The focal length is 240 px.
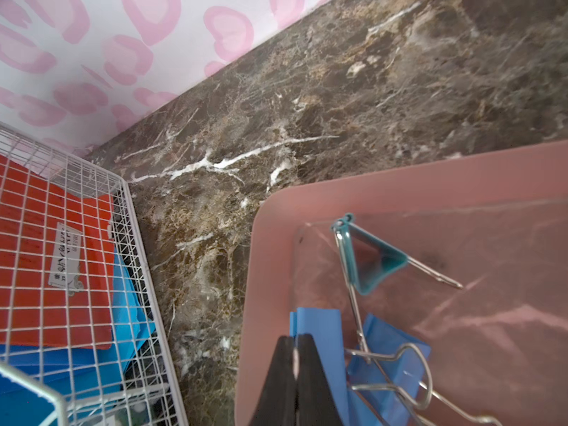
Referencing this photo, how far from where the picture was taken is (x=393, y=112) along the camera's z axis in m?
0.175

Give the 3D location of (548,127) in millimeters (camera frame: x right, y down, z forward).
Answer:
(148, -44, 128)

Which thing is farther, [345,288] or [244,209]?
[244,209]

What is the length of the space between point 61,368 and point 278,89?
11.79 inches

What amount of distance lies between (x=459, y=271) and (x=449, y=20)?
0.574ft

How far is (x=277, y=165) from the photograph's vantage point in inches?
8.34

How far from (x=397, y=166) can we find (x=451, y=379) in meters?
0.117

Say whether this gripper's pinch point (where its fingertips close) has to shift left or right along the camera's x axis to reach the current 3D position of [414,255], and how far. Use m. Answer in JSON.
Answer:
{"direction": "right", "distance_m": 0.074}

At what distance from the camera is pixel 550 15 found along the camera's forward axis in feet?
0.475

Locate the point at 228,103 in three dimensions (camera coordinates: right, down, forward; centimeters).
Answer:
(-6.2, -11.6, 27.3)

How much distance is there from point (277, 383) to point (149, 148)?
0.334 metres

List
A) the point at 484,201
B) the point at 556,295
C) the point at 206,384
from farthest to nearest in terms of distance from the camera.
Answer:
the point at 206,384 → the point at 484,201 → the point at 556,295

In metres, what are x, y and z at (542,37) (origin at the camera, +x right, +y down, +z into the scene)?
(0.162, -0.103, 0.144)

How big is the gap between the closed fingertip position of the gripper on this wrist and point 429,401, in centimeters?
7.9

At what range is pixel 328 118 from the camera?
0.201 meters

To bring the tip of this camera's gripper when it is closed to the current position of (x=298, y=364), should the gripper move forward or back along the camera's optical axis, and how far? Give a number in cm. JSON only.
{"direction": "back", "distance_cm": 1.8}

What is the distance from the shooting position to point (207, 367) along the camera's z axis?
7.24 inches

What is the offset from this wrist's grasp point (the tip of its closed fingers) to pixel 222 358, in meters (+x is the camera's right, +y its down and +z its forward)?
(-0.050, 0.051, 0.085)

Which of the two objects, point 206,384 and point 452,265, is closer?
point 452,265

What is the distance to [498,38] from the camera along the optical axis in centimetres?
15.5

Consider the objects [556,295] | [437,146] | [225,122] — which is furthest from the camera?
[225,122]

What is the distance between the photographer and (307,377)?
71 mm

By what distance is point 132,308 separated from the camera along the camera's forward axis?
8.96 inches

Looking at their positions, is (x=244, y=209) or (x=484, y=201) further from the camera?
(x=244, y=209)

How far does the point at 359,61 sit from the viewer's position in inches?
8.05

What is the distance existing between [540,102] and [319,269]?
160 millimetres

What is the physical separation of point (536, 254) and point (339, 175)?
116 mm
